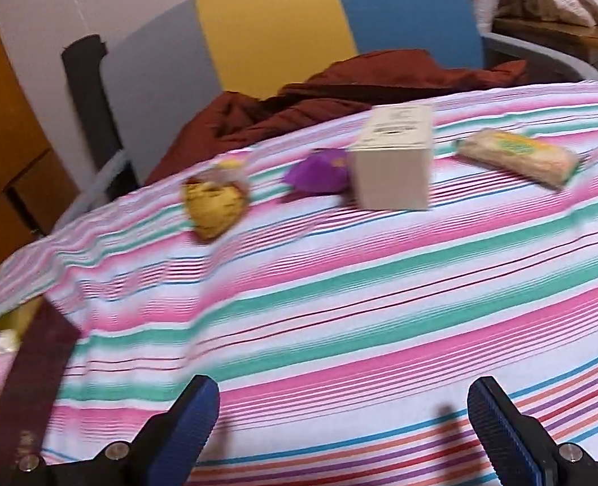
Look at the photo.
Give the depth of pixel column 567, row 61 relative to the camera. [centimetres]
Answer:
That's 47.5 cm.
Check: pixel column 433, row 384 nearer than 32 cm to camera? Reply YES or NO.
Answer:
YES
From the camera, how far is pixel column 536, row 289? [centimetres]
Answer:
Its depth is about 14.8 cm.
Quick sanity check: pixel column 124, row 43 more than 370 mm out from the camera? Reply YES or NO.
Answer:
YES
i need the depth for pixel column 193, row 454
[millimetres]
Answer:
It's 83 mm away.
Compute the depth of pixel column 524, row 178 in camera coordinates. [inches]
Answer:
It's roughly 8.7 in from the lens.
